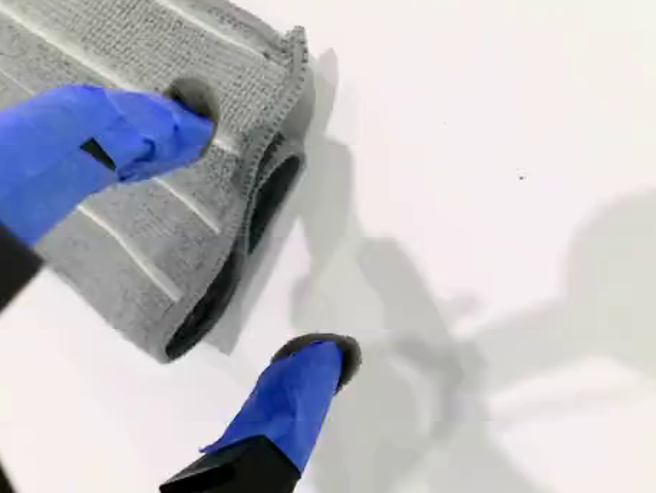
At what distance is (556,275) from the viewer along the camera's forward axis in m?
0.174

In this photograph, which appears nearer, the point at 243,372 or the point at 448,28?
the point at 448,28

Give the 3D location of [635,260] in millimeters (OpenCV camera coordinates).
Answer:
(80, 4, 164)

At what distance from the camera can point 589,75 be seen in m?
0.153

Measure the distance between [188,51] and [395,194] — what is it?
6.9cm

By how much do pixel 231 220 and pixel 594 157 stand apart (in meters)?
0.096

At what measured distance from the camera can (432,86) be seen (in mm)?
169

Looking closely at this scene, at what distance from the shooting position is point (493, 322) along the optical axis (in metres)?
0.187

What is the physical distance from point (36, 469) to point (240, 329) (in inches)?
5.64

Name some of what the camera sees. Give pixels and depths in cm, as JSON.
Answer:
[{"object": "towel", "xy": [92, 68], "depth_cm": 20.0}]

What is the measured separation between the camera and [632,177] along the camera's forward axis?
0.157 m

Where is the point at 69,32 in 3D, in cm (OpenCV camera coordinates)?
(-7.5, -6.2, 20.1)

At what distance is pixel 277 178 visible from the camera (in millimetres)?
194

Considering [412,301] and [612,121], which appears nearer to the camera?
[612,121]

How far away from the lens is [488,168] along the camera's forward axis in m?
0.171

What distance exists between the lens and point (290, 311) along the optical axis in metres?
0.217

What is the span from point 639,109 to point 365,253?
0.085m
